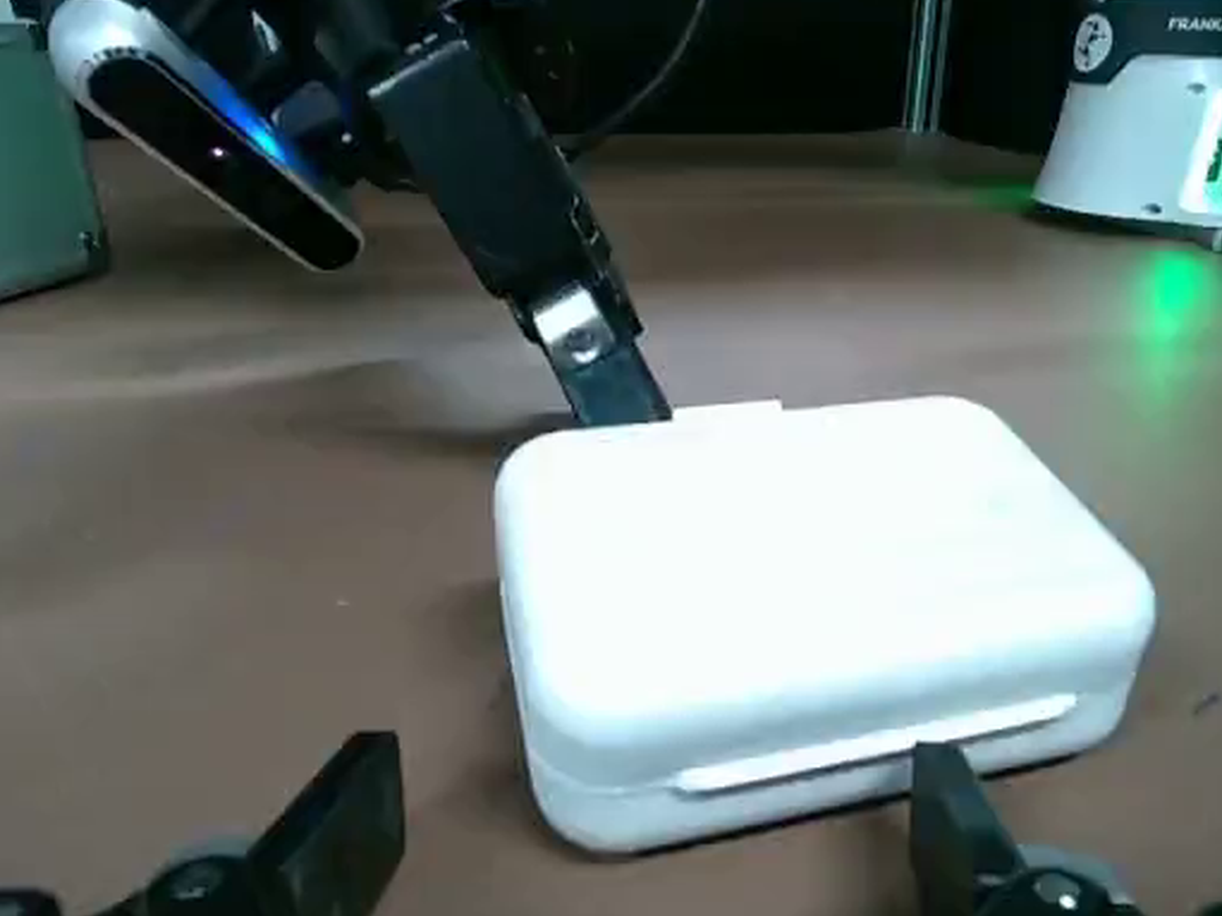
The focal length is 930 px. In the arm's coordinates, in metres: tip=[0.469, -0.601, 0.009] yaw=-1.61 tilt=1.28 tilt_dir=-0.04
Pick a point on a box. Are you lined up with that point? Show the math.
Box: at (761, 599)
Going straight down, the gripper lands at: (660, 756)
Offset right in the image ≈ 0.016 m
Offset up in the image ≈ 0.003 m
Image right, in the arm's axes = (cos(yaw), sin(yaw)) = (cos(-1.61), sin(-1.61)) = (-0.039, -0.999)
Image up, in the arm's axes = (-sin(yaw), cos(yaw)) = (0.999, -0.039)
Move = offset right × image right + offset up × image up = 0.016 × (-0.039, -0.999) + 0.003 × (0.999, -0.039) = (0.002, -0.016) m
Goal = tip + move = (0.469, -0.601) + (0.002, -0.016) = (0.471, -0.617) m
Length of the move = √(0.002² + (-0.016)²) = 0.016 m
Lined up (within 0.02 m)? 0.016 < 0.02, so yes
